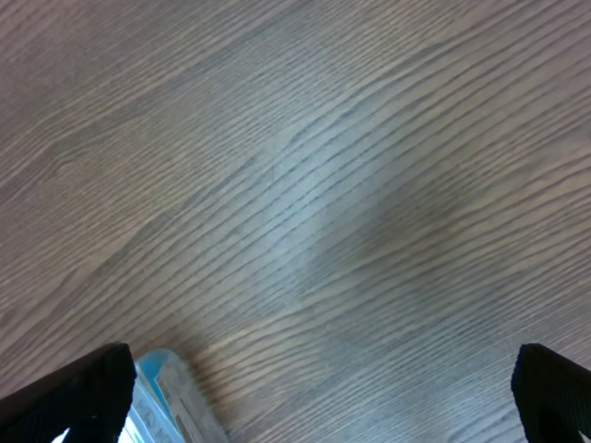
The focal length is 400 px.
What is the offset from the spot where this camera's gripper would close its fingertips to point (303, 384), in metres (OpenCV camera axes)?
(0.002, 0.105, 0.248)

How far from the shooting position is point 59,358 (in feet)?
1.228

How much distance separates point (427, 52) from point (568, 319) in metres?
0.240

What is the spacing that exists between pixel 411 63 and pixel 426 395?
27.1 centimetres

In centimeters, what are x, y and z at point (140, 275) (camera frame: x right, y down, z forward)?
(-13.4, 4.7, 35.5)

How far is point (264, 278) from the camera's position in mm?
339

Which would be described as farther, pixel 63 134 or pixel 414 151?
pixel 63 134

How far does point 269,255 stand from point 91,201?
0.163m

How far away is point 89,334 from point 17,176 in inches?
6.04

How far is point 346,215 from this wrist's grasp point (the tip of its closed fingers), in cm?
23.5

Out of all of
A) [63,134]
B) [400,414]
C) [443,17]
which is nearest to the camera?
[443,17]

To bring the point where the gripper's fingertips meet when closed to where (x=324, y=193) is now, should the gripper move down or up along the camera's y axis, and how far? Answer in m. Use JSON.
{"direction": "up", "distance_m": 0.057}

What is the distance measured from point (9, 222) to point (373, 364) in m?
0.345

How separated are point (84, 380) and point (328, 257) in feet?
0.849

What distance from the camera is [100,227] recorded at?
0.357 m

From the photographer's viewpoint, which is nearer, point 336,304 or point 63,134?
point 336,304

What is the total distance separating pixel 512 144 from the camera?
30.0 centimetres

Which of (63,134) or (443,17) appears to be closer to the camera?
(443,17)

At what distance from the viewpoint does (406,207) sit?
31.6 cm

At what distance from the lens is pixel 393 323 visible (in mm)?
326

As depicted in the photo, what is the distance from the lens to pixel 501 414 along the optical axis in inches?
12.59

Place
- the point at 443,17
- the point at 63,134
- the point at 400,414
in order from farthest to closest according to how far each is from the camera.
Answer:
the point at 63,134 > the point at 400,414 > the point at 443,17

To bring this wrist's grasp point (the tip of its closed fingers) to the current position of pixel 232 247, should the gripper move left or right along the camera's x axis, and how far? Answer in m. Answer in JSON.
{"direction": "left", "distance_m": 0.058}

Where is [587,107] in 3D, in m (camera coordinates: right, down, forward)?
(0.223, -0.087, 0.290)

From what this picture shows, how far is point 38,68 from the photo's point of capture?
352 millimetres

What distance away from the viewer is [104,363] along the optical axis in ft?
0.284

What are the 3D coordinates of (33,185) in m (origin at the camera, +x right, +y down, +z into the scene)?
(-0.230, -0.032, 0.363)
